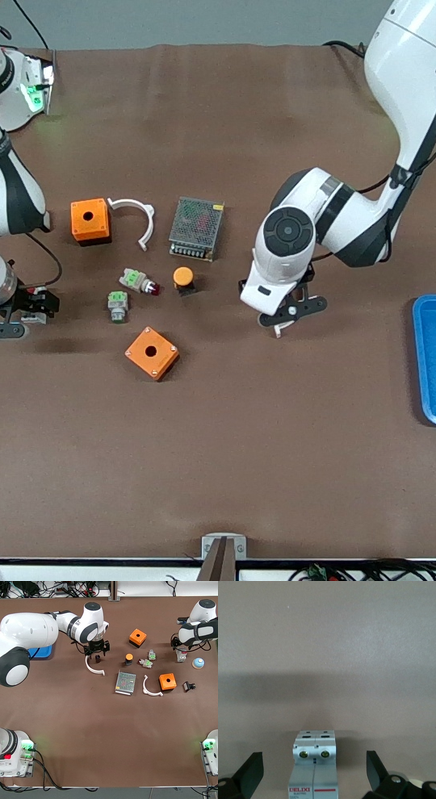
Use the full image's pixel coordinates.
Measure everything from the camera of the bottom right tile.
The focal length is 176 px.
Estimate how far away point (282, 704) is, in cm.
18.3
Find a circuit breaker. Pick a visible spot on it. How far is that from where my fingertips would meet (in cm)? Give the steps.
Where the fingertips would meet: pixel (314, 754), depth ≈ 16.4 cm
Circuit breaker: pixel (314, 769), depth ≈ 14.1 cm
Forward = object depth − fingertip depth = 14.1 − 16.4 = -2.3 cm
Right of the fingertips ≈ 0.1 cm
Down from the fingertips ≈ 0.4 cm
Distance = √(forward² + right² + down²) = √((-2.3)² + 0.1² + 0.4²) = 2.3 cm
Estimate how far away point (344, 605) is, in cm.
16.9
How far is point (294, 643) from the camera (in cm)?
17.4
